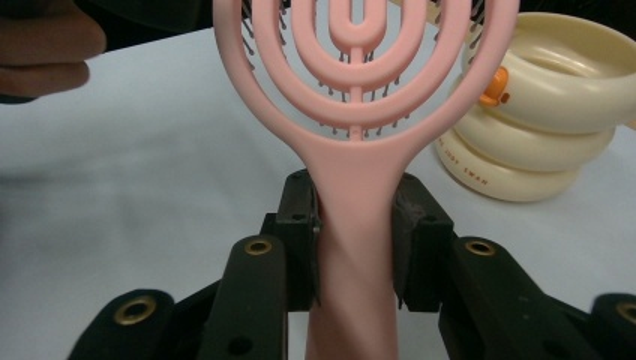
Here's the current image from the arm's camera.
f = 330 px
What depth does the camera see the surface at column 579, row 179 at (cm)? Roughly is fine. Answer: 25
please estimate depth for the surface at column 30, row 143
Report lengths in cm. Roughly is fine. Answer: 28
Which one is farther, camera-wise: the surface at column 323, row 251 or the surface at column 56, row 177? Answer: surface at column 56, row 177
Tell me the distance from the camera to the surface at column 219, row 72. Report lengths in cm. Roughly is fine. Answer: 35
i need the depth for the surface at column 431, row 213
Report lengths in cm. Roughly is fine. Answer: 7
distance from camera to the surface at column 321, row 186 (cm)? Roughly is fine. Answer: 8
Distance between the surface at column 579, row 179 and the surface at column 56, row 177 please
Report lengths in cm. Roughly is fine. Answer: 41
